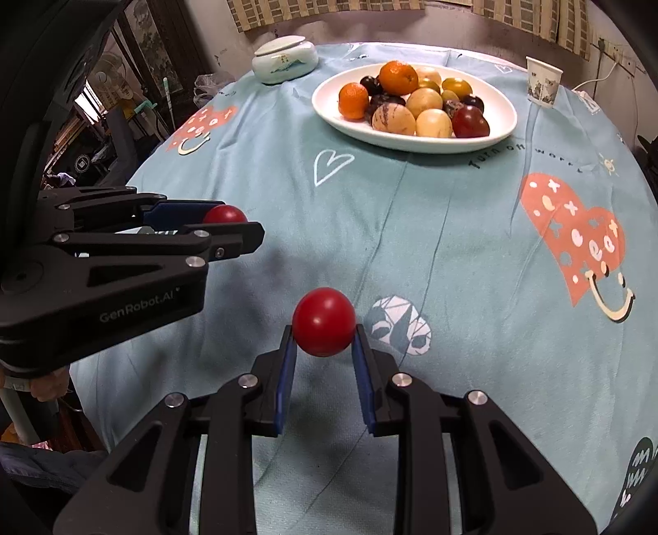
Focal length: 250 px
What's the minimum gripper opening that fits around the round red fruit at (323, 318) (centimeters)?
2.8 cm or so.
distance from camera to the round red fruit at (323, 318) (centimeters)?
The round red fruit at (323, 318) sits about 10.4 cm away.
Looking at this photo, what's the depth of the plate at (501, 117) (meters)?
0.206 m from the camera.
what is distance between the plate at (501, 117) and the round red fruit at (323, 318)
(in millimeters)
307 mm
